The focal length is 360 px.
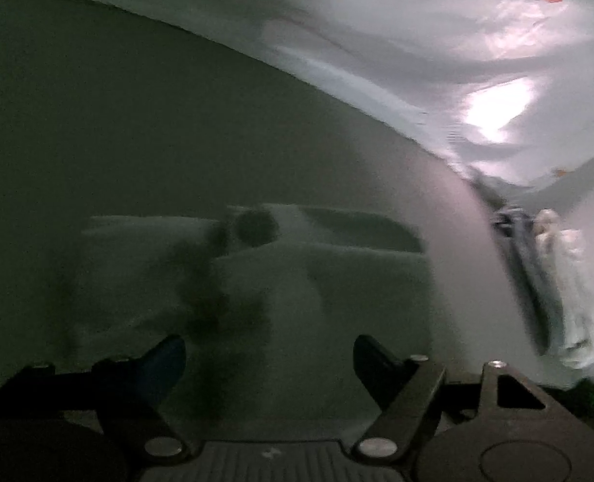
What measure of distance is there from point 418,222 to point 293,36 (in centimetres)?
30.2

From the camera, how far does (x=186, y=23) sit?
39.3cm

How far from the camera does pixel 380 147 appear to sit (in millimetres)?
527

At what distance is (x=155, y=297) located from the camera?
0.181m

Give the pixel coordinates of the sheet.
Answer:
[368, 9]

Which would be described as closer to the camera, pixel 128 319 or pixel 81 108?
pixel 128 319

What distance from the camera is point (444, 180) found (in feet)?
2.119

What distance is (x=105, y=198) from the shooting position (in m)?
0.206

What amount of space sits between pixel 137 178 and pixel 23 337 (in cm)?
13.3

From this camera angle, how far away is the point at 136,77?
0.286 m

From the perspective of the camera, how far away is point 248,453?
57mm

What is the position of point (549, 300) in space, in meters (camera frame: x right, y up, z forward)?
(0.475, -0.104, 0.554)

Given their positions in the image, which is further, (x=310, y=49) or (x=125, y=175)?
(x=310, y=49)

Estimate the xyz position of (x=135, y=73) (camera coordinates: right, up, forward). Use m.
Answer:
(-0.147, 0.160, 0.290)

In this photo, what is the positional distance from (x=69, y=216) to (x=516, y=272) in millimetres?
725

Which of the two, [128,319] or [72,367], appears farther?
[128,319]

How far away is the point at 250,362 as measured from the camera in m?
0.181

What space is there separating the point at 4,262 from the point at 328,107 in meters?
0.450
